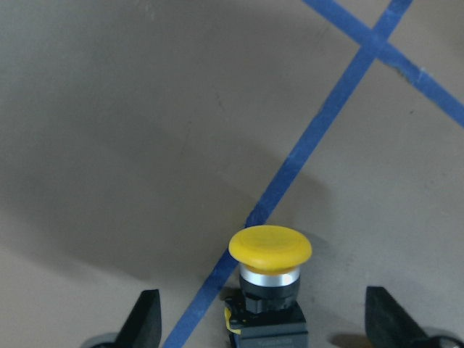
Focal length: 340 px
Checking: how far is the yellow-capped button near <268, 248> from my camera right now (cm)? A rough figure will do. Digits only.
15
